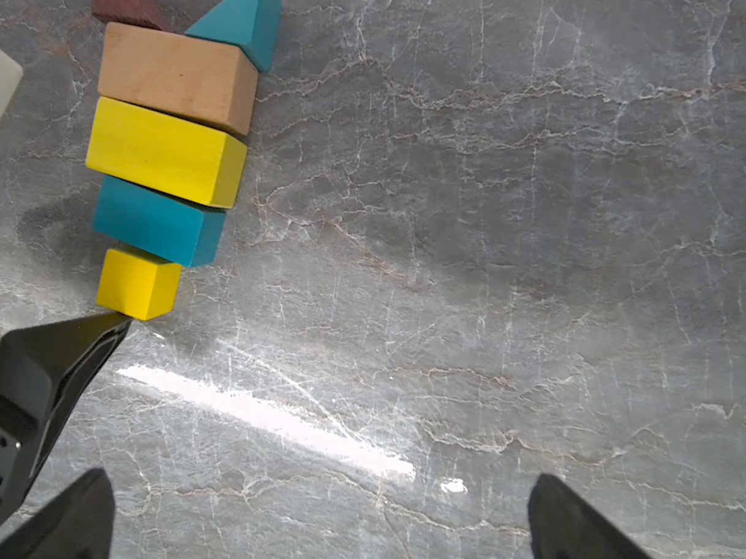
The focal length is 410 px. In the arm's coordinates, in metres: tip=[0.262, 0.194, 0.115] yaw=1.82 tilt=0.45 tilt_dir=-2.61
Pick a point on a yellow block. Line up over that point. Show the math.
Yellow block: pixel (147, 147)
Going straight down, the gripper lands at: (348, 366)
Gap right in the image ≈ -0.085 m
Gap up in the image ≈ 0.094 m
Image right, in the arm's axes = (cos(yaw), sin(yaw)) = (cos(1.82), sin(1.82)) = (-0.247, 0.969)
Image up, in the arm's axes = (-sin(yaw), cos(yaw)) = (-0.969, -0.247)
Move = gap right * image right + gap up * image up = -0.085 * (-0.247, 0.969) + 0.094 * (-0.969, -0.247) = (-0.070, -0.106) m
Goal = tip + move = (0.262, 0.194) + (-0.070, -0.106) = (0.192, 0.088) m
Length of the move = sqrt((-0.070)^2 + (-0.106)^2) = 0.127 m
Lined up before moving (within 0.02 m)? 0.127 >= 0.02, so no
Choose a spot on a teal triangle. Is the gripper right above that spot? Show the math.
Teal triangle: pixel (241, 22)
Going straight down, the gripper lands at: (348, 366)
Gap right in the image ≈ -0.044 m
Gap up in the image ≈ 0.140 m
Image right, in the arm's axes = (cos(yaw), sin(yaw)) = (cos(1.82), sin(1.82)) = (-0.247, 0.969)
Image up, in the arm's axes = (-sin(yaw), cos(yaw)) = (-0.969, -0.247)
Move = gap right * image right + gap up * image up = -0.044 * (-0.247, 0.969) + 0.140 * (-0.969, -0.247) = (-0.125, -0.077) m
Goal = tip + move = (0.262, 0.194) + (-0.125, -0.077) = (0.137, 0.117) m
Length of the move = sqrt((-0.125)^2 + (-0.077)^2) = 0.147 m
Lined up (within 0.02 m)? 0.147 >= 0.02, so no
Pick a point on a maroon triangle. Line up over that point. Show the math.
Maroon triangle: pixel (123, 2)
Going straight down, the gripper lands at: (348, 366)
Gap right in the image ≈ -0.096 m
Gap up in the image ≈ 0.151 m
Image right, in the arm's axes = (cos(yaw), sin(yaw)) = (cos(1.82), sin(1.82)) = (-0.247, 0.969)
Image up, in the arm's axes = (-sin(yaw), cos(yaw)) = (-0.969, -0.247)
Move = gap right * image right + gap up * image up = -0.096 * (-0.247, 0.969) + 0.151 * (-0.969, -0.247) = (-0.123, -0.130) m
Goal = tip + move = (0.262, 0.194) + (-0.123, -0.130) = (0.139, 0.064) m
Length of the move = sqrt((-0.123)^2 + (-0.130)^2) = 0.179 m
Lined up before moving (within 0.02 m)? 0.179 >= 0.02, so no
